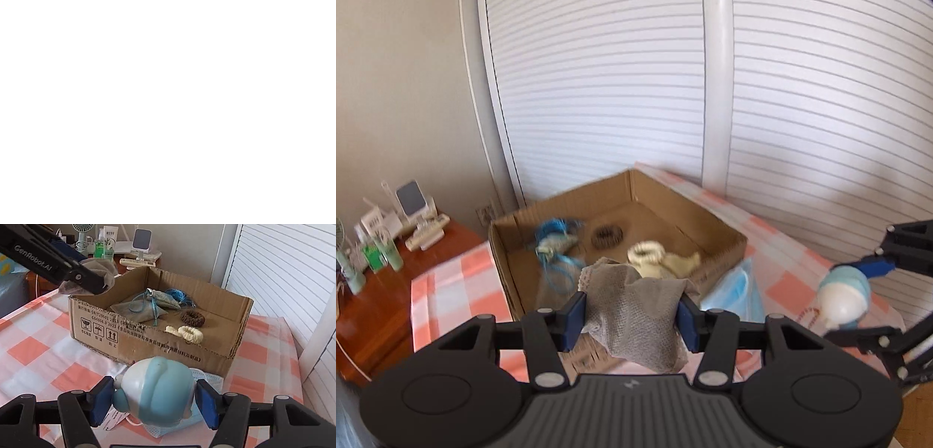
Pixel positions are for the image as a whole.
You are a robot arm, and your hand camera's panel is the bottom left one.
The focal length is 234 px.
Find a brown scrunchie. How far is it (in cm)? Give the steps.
Position in the image: (192, 318)
Endpoints: (181, 315), (205, 321)
Apparent span = √((205 − 181)² + (321 − 315)²) = 25 px
Real span ≈ 4.8 cm
Distance = focal length × real span / apparent span = 234 × 4.8 / 25 = 44.9 cm
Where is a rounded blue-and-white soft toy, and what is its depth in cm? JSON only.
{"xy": [155, 391], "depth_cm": 11.7}
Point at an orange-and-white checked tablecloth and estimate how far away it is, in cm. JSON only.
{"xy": [16, 352], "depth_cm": 32.7}
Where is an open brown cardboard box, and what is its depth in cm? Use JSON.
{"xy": [113, 333], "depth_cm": 32.2}
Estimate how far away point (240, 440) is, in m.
0.060
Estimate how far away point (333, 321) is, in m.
0.331
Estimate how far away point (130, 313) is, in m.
0.413
